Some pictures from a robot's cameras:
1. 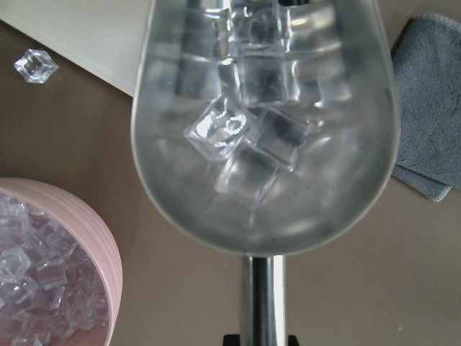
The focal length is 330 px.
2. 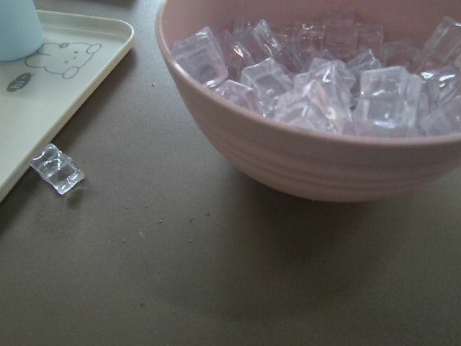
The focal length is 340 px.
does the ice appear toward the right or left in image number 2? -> left
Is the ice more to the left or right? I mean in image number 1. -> left
